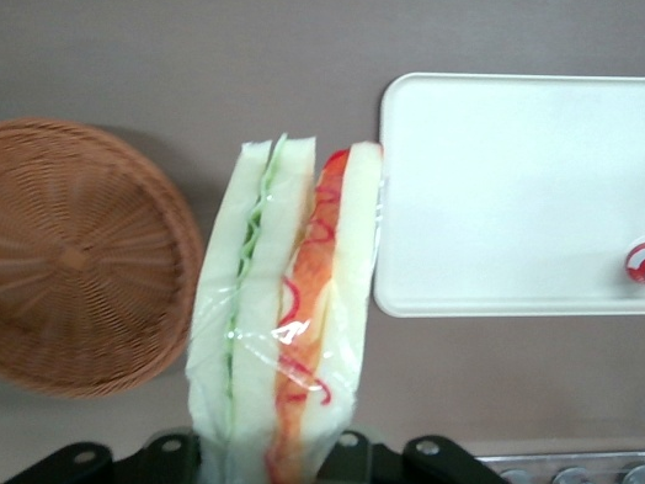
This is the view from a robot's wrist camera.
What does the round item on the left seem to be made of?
Woven wicker or rattan.

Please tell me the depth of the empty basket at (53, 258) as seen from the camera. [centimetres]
~52.9 cm

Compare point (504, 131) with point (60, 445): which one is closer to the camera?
Point (504, 131)

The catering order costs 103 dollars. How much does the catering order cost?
The catering order costs 103 dollars.

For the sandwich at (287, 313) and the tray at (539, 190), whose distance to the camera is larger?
The tray

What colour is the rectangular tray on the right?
White.

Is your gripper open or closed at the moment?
Closed around the wrapped sandwich.

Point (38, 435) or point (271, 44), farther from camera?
Point (38, 435)

